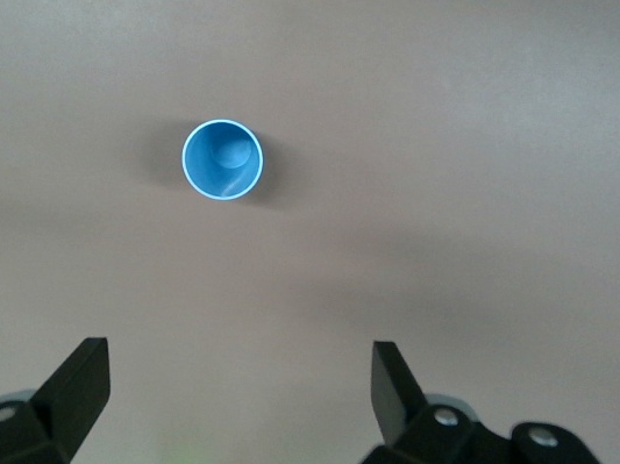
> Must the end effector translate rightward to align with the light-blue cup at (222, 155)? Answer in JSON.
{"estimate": false}
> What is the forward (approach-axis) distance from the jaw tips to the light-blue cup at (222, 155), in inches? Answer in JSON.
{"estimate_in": 15.2}
